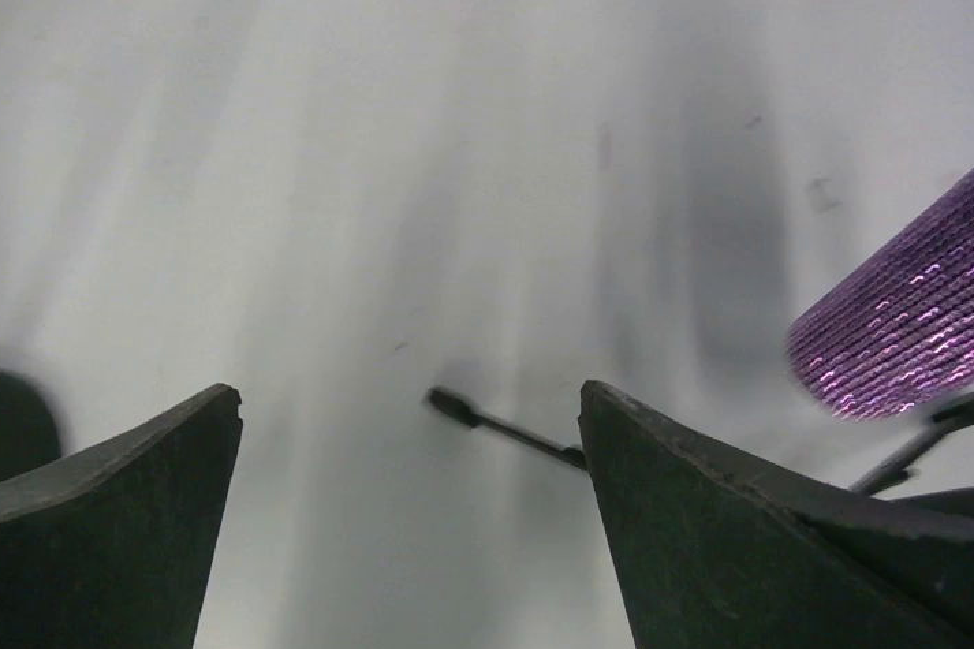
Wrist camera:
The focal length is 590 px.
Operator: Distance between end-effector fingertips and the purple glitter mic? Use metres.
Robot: 0.116
